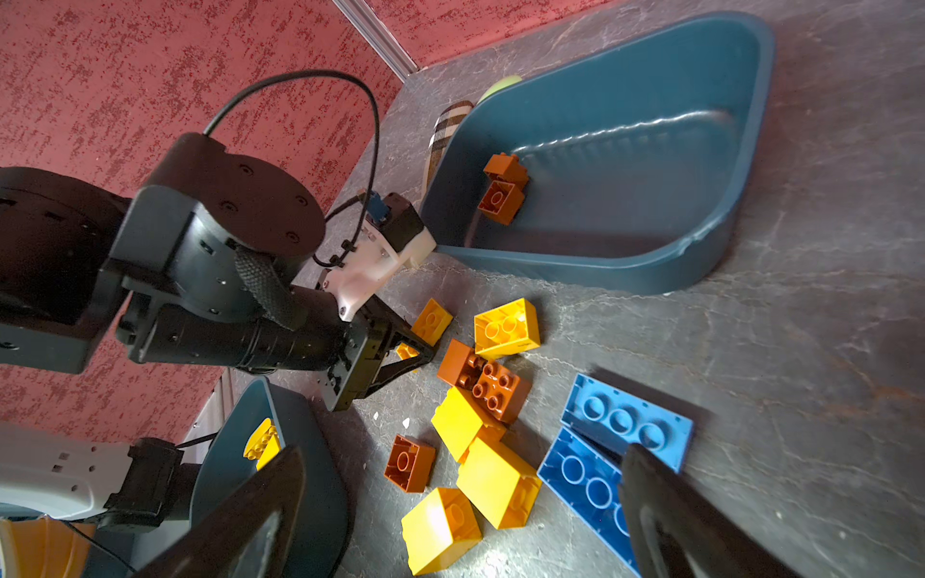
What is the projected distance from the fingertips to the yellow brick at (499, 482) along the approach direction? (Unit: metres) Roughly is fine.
0.06 metres.
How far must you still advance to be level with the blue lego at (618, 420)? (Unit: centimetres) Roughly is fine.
7 centimetres.
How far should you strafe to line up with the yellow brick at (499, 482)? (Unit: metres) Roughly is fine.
Right: 0.03 metres.
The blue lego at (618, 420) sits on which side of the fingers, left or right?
Right.
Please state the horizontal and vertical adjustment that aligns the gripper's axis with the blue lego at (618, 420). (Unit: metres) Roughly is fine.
Right: 0.10 metres and down: 0.07 metres.
